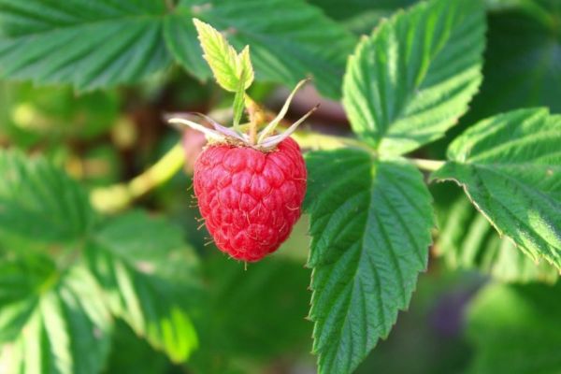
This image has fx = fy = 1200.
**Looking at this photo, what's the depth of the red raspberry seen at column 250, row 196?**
20 cm

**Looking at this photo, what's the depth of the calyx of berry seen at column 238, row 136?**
20 cm

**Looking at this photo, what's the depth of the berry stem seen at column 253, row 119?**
20 cm

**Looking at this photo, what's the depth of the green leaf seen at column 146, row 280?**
27 cm

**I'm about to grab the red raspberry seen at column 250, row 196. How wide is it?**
2 cm

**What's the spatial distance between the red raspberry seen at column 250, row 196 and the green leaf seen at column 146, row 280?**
7 cm

